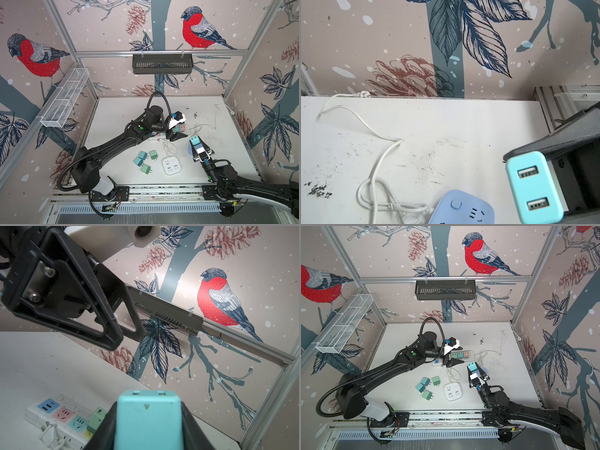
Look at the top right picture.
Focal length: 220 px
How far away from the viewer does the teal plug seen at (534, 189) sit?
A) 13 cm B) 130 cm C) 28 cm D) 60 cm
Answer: A
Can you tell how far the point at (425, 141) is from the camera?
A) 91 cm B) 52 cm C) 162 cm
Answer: B
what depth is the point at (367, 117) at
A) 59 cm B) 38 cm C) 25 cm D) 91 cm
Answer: A
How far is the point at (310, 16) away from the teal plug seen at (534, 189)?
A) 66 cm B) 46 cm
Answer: A
